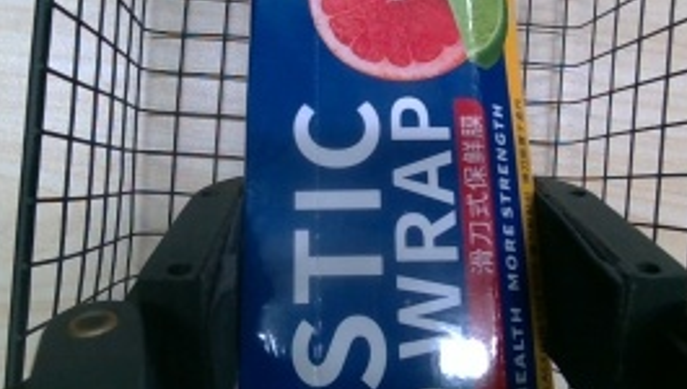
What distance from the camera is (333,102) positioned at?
0.086 m

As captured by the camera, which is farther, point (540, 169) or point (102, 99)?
point (540, 169)

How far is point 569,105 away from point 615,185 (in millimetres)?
33

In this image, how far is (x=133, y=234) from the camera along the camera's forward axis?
0.177 metres

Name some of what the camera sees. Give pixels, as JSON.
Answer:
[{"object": "black wire basket", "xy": [107, 68]}]

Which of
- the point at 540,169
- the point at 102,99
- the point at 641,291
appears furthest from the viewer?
the point at 540,169

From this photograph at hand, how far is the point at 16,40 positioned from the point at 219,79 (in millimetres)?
65

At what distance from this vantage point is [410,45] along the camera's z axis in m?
0.088

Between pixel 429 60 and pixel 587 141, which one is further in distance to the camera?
pixel 587 141

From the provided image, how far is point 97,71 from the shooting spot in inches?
5.34

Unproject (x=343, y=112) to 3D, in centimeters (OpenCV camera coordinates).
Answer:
(0.0, -1.3, 8.6)

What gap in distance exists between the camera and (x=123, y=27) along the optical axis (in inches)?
6.88

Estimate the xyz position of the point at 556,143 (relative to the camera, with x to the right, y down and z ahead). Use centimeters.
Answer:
(7.4, -1.8, 19.7)

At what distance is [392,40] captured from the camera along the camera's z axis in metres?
0.088

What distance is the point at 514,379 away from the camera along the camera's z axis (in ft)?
0.259

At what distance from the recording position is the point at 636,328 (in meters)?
0.070

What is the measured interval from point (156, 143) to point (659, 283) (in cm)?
14.9
